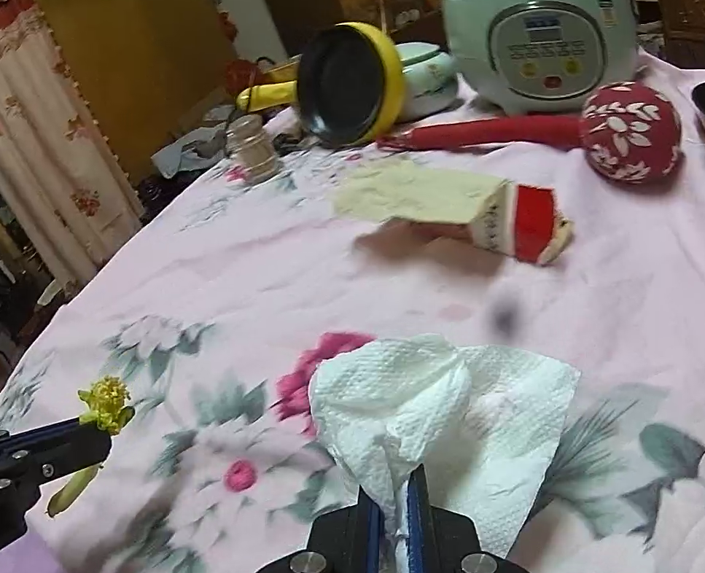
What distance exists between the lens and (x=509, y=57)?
37.7 cm

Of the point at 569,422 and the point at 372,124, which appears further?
the point at 372,124

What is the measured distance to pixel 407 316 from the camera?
0.242 meters

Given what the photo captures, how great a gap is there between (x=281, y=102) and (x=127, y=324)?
36.4cm

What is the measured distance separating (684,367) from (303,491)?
184mm

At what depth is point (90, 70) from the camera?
1.569 metres

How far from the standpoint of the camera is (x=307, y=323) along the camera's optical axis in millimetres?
273

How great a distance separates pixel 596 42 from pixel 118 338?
0.493 metres

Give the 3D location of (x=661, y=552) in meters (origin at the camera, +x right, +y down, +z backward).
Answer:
(0.109, 0.089, -0.109)

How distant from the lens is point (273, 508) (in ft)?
0.596

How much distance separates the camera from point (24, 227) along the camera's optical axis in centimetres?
148.0

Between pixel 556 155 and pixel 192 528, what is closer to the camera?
pixel 192 528

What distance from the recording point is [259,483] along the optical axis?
19.7 cm

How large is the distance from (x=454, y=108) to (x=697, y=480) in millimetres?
502

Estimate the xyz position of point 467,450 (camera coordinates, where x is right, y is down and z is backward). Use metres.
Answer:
(0.033, 0.046, -0.118)

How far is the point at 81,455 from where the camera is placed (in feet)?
0.513

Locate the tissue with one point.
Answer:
(450,423)

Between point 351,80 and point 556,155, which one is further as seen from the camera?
point 351,80
